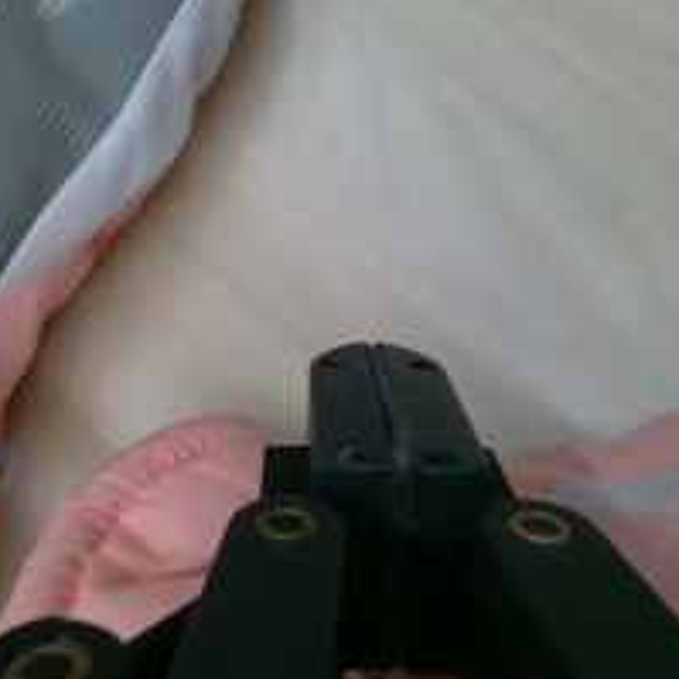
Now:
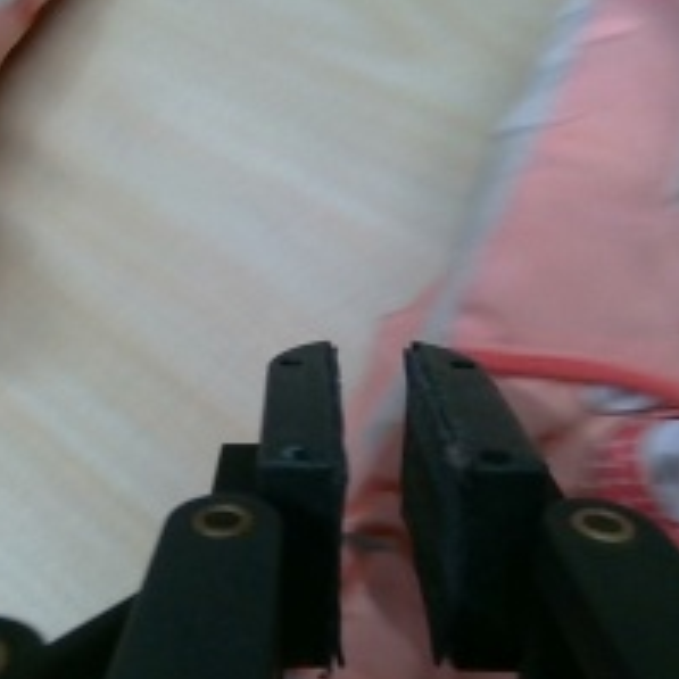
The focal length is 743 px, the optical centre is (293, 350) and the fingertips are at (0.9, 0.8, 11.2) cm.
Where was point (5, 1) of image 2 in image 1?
[72, 246]
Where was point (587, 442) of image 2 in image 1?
out of view
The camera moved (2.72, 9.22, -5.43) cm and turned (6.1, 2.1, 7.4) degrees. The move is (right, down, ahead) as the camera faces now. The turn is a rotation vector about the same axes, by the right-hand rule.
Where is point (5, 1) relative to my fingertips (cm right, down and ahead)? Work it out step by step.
Same point in image 1: (72, 246)
Lens distortion: small
Without the rotation = (72, 246) rotated by (-6.1, -2.1, -7.4) degrees = (37, 356)
Shift in y = 356 − 1 = 355 px
Pixels from centre = 356 − 350 = 6 px
Depth = (focal length × move down − pixels from centre × move ahead) / shift = (743 × 9.22 − 6 × (-5.43)) / 355 = (6850.46 − (-32.58)) / 355 = 6883.04 / 355 = 19.4 cm
Right of the camera = (x − centre x) × depth / focal length = (5 − 293) × 19.4 / 743 = -7.5 cm
Down from the camera = (y − centre y) × depth / focal length = (1 − 350) × 19.4 / 743 = -9.1 cm
From the fingertips = (right, down, depth) − fingertips = (-7.5, -9.1, 19.4) − (0.9, 0.8, 11.2) = (-8.4, -9.9, 8.2) cm
Would closing now pinch that exact spot? no
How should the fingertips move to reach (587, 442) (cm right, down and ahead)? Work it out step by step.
Same point in image 1: out of view, so can't triangulate
Estimated depth ≈ 11.3 cm
Right of the camera = (x − centre x) × depth / focal length = (587 − 293) × 11.3 / 743 = 4.5 cm
Down from the camera = (y − centre y) × depth / focal length = (442 − 350) × 11.3 / 743 = 1.4 cm
From the fingertips = (right, down, depth) − fingertips = (4.5, 1.4, 11.3) − (0.9, 0.8, 11.2) = (3.6, 0.6, 0.1) cm
Would closing now pinch that exact spot? maybe
